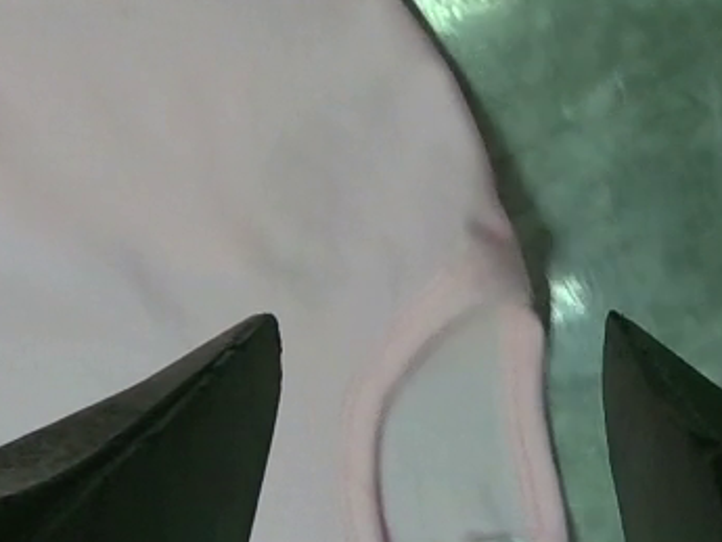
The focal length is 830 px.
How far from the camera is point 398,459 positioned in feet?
0.820

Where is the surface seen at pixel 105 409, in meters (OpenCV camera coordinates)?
(-0.031, 0.017, 0.105)

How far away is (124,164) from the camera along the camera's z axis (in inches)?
9.99

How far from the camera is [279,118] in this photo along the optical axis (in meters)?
0.228

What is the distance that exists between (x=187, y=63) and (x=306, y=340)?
0.085 metres

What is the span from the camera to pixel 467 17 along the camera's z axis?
0.648 feet

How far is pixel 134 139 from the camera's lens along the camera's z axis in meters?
0.249

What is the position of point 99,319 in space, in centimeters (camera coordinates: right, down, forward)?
(-8.3, 1.5, 27.8)

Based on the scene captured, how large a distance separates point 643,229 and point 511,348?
49mm

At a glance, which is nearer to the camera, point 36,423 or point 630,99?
point 630,99

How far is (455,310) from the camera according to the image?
225mm

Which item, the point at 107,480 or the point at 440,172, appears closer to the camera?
the point at 107,480

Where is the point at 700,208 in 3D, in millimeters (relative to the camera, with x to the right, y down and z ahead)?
(82, -15, 190)

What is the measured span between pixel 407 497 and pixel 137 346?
9.9 centimetres

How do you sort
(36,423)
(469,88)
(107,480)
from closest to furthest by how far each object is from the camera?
(107,480)
(469,88)
(36,423)

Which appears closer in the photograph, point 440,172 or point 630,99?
point 630,99

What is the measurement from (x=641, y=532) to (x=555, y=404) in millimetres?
113

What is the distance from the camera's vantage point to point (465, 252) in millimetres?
218

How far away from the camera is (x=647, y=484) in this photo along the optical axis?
0.346 feet

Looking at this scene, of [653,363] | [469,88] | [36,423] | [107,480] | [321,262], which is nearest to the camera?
[107,480]

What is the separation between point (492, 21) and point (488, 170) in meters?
0.037

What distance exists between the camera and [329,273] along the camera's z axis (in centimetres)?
23.7

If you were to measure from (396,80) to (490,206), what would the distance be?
0.040m
